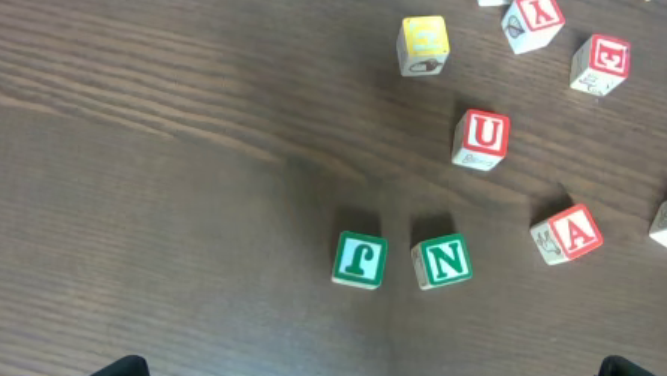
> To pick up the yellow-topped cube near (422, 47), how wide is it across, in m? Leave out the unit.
0.036
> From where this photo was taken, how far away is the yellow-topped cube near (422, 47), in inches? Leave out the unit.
13.4
